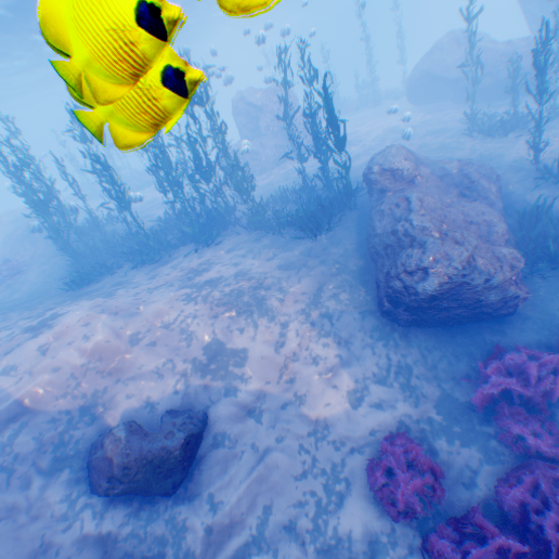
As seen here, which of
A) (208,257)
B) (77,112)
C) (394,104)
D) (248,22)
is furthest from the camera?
(248,22)

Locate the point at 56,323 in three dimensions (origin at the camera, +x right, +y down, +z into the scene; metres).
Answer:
(-6.11, 1.23, 9.70)

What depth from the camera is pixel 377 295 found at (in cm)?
908

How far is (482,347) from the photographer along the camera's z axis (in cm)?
791

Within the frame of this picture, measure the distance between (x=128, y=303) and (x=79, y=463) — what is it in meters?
4.20

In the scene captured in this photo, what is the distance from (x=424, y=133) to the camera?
18.7 meters

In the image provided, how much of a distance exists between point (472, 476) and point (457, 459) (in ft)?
1.18

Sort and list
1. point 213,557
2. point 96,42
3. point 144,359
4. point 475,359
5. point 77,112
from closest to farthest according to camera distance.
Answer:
point 96,42 → point 77,112 → point 213,557 → point 475,359 → point 144,359

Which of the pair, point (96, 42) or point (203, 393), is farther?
point (203, 393)

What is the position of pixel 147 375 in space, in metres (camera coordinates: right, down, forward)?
(-3.16, 2.33, 8.40)

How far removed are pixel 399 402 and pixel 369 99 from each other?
3494 cm

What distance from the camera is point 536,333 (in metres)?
7.64

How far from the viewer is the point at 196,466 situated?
6980mm

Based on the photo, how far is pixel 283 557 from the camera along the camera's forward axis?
18.6ft

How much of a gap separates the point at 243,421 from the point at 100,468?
2.74 metres

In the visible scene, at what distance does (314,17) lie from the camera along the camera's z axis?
77.3 meters

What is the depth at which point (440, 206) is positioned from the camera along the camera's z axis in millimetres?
9810

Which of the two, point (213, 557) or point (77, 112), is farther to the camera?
point (213, 557)

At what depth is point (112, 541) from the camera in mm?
6267

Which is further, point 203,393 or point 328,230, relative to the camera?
point 328,230

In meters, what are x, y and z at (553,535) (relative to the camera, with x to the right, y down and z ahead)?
(4.12, 3.86, 4.93)

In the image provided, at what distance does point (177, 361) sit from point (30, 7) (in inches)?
1068

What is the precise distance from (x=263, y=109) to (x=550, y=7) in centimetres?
1819
